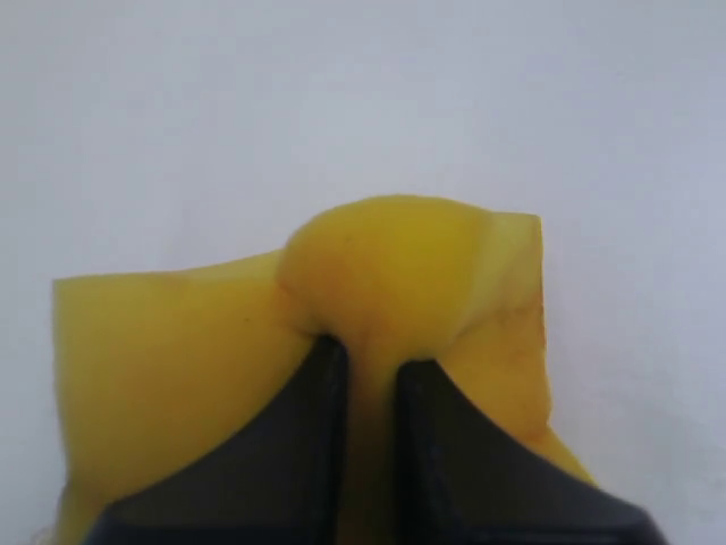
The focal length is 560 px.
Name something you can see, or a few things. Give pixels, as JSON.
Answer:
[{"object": "foam", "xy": [397, 273]}]

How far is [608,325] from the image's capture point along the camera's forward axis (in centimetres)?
15.3

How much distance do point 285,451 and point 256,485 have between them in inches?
0.39

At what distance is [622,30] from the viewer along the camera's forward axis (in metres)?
0.17

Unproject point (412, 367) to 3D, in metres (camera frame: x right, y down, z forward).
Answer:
(0.009, 0.021, 0.100)

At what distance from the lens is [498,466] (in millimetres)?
68

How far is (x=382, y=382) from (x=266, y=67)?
0.13 meters

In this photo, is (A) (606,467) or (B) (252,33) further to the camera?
(B) (252,33)

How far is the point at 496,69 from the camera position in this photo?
180mm

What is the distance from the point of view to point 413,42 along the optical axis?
189 millimetres

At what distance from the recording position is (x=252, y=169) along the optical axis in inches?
7.60

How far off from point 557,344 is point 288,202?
9.4 centimetres

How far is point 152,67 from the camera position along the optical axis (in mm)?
213

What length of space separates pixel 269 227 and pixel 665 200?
119 mm

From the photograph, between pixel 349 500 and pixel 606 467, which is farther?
pixel 606 467

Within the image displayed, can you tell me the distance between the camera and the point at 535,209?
0.17m

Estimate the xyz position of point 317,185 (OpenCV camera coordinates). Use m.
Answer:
(-0.015, -0.021, 0.186)

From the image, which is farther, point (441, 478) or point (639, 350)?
point (639, 350)
